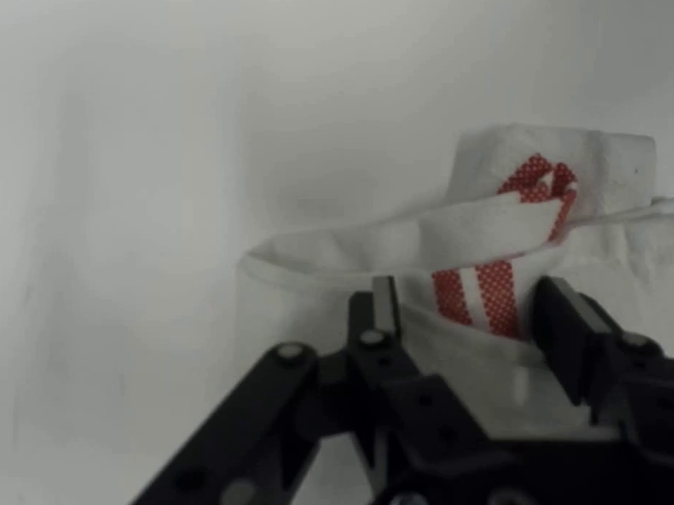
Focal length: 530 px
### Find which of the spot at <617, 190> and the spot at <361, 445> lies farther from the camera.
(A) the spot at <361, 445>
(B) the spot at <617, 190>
(B)

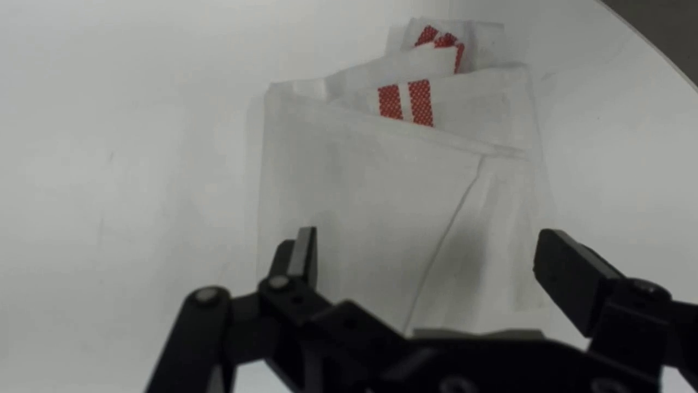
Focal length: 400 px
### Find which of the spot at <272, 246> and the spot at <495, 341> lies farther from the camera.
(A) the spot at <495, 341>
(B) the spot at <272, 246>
(B)

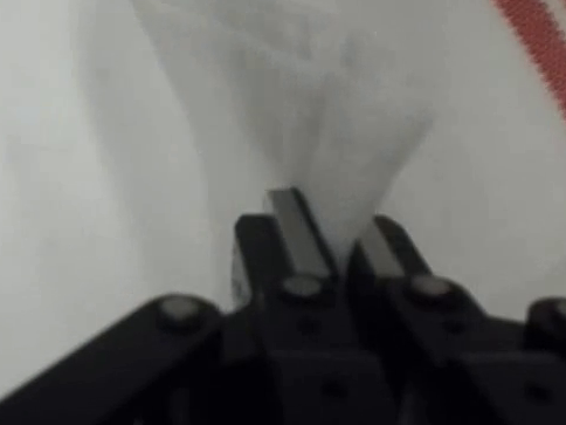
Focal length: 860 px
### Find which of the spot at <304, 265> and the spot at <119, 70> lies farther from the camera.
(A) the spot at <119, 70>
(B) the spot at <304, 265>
(A)

